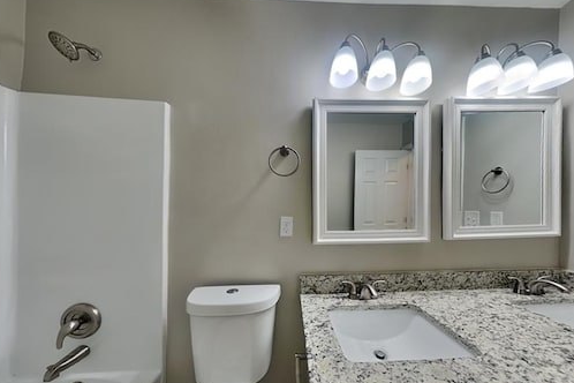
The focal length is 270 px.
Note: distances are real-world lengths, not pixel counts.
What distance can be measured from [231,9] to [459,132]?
4.30 ft

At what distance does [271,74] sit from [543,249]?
1.70m

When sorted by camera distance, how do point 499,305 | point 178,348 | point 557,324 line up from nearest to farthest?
1. point 557,324
2. point 499,305
3. point 178,348

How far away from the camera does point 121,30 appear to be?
56.6 inches

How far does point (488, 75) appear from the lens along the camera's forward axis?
4.22ft

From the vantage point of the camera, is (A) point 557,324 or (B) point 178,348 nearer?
(A) point 557,324

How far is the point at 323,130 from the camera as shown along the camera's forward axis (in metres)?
1.35

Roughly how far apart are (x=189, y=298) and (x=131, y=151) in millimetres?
749

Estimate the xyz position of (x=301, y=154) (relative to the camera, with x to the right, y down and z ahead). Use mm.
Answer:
(77, -183, 1392)

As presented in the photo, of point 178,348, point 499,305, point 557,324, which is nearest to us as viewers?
point 557,324

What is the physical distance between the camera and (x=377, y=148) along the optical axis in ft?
4.46

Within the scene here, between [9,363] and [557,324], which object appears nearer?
[557,324]

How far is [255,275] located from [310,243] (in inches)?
12.7

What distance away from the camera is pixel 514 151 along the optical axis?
138 cm

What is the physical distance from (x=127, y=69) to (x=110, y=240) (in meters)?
0.85

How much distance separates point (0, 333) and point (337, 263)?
156cm

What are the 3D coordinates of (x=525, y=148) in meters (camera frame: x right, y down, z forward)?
(1.24, -0.22, 1.37)

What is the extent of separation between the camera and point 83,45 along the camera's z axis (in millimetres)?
1347

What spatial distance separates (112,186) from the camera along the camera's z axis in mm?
1322

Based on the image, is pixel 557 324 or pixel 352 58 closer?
pixel 557 324

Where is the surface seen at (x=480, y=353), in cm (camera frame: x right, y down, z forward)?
(57, 48, 74)

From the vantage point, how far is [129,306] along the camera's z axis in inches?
50.3

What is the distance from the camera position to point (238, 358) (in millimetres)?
1102
